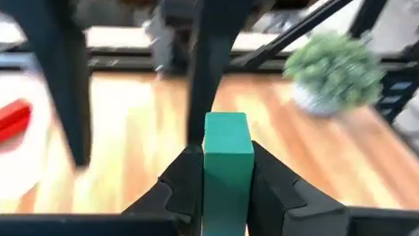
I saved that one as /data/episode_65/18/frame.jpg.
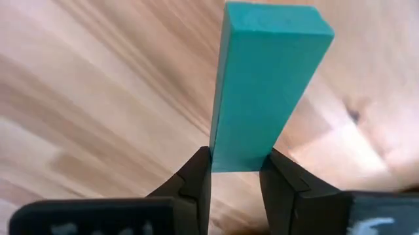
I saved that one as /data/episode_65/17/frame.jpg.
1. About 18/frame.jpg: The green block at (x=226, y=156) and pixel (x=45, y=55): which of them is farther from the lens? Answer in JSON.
{"value": "pixel (x=45, y=55)"}
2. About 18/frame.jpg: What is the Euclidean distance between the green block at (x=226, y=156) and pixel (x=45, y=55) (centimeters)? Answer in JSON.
{"value_cm": 9.3}
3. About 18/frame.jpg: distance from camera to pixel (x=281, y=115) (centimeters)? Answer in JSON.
{"value_cm": 53.7}
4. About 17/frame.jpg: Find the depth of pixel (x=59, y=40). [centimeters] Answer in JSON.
{"value_cm": 11.6}
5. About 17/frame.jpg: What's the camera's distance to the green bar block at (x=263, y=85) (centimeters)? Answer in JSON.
{"value_cm": 6.1}
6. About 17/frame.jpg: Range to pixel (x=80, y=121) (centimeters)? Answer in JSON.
{"value_cm": 15.0}
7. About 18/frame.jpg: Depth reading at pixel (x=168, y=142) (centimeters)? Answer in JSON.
{"value_cm": 44.3}
